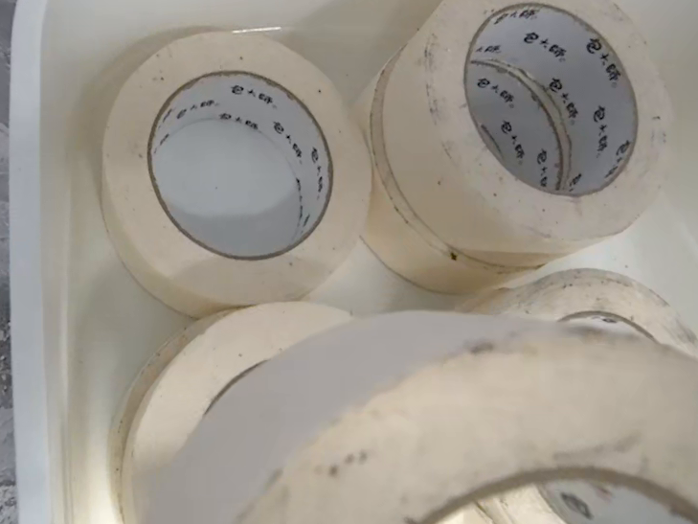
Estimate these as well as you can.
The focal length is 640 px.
Q1. Give me the depth of the spot at pixel column 351, row 19.
A1. 34.0 centimeters

Q2. How much is the distance from the spot at pixel column 351, row 19 to the spot at pixel column 27, row 20?
A2. 17.7 centimeters

Q3. Give me the range from the camera to the spot at pixel column 27, row 20.
A3. 20.0 centimeters

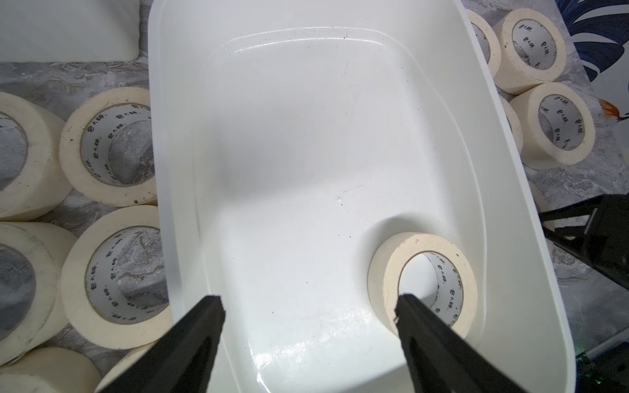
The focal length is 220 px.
Q4. Give me the depth of the spot at pixel column 215, row 37.
A4. 25.6 centimeters

Q5. How much is the distance from the spot at pixel column 215, row 37 to the spot at pixel column 160, row 219?
A5. 20.7 centimeters

Q6. Give me the range from the camera to the spot at pixel column 160, row 219.
A6. 16.2 centimeters

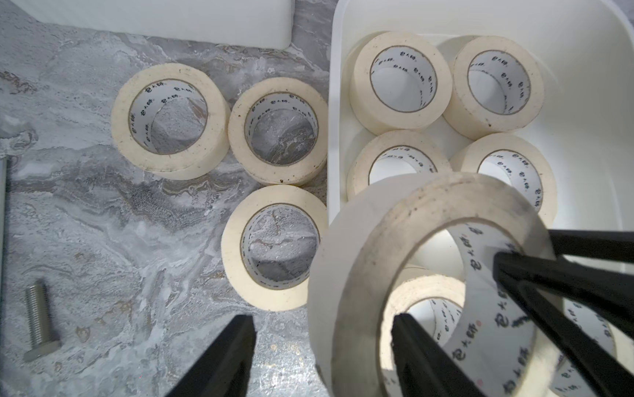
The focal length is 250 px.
Q7. Give me the depth of the spot at pixel column 84, row 157.
A7. 28.7 centimeters

Q8. How much is the distance from the spot at pixel column 121, row 233 to the spot at pixel column 595, row 121?
A8. 55.4 centimeters

Q9. Give me the range from the camera to the spot at pixel column 595, row 121.
A9. 27.7 centimeters

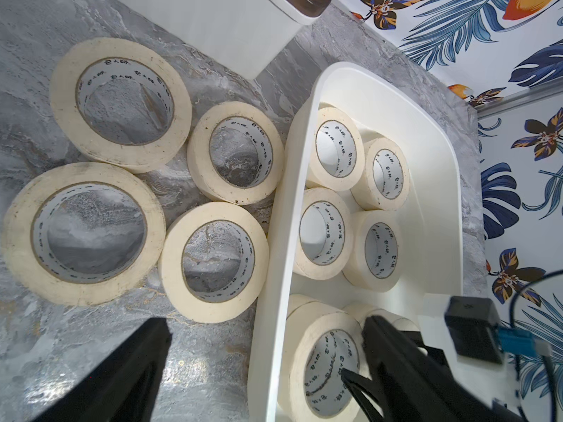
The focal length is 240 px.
Q10. Give me the depth of the spot at pixel column 373, row 281.
A10. 37.0 centimeters

Q11. How much is the distance from the spot at pixel column 264, row 311 to the spot at pixel column 336, row 381?
A11. 12.8 centimeters

Q12. Give me the range from the camera to the spot at pixel column 5, row 286.
A12. 18.5 centimeters

